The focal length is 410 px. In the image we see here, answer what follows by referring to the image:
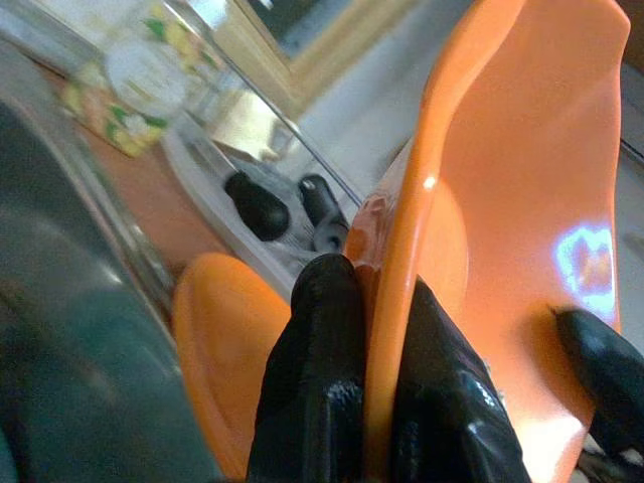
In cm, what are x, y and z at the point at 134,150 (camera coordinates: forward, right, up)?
(36.1, -17.0, 8.1)

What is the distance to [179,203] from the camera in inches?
15.07

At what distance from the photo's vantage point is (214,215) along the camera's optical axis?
38.6 centimetres

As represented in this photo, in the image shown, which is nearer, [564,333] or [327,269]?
[327,269]

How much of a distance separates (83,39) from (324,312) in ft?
1.450

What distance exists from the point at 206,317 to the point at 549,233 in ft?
0.589

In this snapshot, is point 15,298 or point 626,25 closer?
point 626,25

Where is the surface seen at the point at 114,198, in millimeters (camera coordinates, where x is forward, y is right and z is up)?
(281, -146, 30)

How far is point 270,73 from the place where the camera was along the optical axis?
636 mm

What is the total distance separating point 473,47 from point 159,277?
0.789ft

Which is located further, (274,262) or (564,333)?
(274,262)

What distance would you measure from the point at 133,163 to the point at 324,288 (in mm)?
345

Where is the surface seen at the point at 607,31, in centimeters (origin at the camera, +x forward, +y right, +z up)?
(13.8, 9.6, 7.1)

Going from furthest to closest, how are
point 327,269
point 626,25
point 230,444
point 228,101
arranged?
point 228,101
point 230,444
point 626,25
point 327,269

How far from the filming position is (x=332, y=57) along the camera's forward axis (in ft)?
2.339

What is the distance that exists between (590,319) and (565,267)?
0.087ft

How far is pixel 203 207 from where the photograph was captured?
1.276 feet

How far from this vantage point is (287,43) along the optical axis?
684 millimetres

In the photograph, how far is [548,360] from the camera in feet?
0.628

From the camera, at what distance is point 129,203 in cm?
30.8

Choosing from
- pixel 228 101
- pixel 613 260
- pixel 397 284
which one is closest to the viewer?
pixel 397 284

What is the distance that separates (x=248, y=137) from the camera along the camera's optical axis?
487 millimetres

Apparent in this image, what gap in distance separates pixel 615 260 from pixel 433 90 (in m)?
0.186
